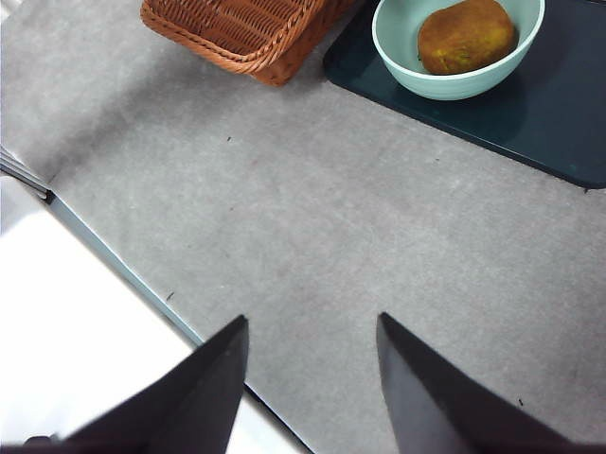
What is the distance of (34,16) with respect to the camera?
61.4 cm

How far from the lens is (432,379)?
8.4 cm

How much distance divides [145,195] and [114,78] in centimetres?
17.8

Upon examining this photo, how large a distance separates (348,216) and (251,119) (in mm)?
148

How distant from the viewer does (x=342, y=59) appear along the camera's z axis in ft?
1.32

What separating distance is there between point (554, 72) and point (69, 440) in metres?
0.38

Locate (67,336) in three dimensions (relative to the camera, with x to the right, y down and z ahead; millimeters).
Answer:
(-214, 98, 378)

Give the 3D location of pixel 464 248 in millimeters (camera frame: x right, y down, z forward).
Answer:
(110, 16, 306)

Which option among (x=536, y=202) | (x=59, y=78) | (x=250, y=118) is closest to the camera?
(x=536, y=202)

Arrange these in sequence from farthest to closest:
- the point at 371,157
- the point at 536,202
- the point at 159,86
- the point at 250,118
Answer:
the point at 159,86, the point at 250,118, the point at 371,157, the point at 536,202

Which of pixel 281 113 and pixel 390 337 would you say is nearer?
pixel 390 337

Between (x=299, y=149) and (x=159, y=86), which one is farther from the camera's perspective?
(x=159, y=86)

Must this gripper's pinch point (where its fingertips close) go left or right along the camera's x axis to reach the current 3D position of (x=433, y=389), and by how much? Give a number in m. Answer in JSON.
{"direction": "right", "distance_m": 0.022}

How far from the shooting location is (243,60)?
0.35 m

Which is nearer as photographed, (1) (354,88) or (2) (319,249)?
(2) (319,249)

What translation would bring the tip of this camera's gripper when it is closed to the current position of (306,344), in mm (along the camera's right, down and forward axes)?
(-4, 58, 191)

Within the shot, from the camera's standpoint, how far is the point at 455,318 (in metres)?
0.29

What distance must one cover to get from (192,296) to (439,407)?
1.013ft

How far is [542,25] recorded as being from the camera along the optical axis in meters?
0.35

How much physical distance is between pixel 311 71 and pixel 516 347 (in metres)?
0.30

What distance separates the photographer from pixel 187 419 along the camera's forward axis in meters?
0.08

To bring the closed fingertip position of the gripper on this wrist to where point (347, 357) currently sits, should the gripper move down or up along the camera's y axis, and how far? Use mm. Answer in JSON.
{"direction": "down", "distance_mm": 64}

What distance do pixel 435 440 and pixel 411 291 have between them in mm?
232

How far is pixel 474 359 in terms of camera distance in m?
0.28

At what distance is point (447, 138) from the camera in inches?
13.53

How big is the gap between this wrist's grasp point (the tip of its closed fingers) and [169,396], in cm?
5.2

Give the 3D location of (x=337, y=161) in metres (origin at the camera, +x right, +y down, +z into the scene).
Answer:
(0.023, -0.055, 0.366)
